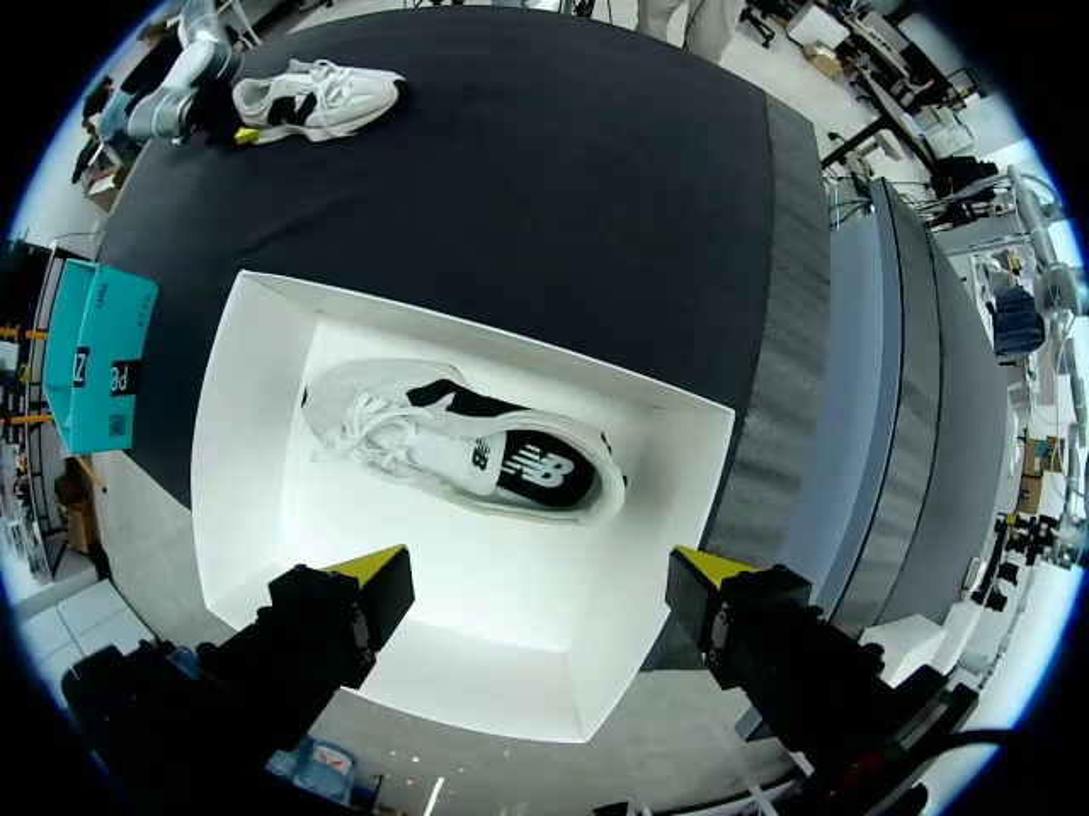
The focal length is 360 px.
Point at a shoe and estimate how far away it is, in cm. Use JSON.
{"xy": [402, 417], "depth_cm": 25.7}
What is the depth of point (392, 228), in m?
0.33
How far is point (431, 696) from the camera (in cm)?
22.9
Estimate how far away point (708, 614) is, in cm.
7.3
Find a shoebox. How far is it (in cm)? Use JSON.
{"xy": [535, 619], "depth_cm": 34.9}
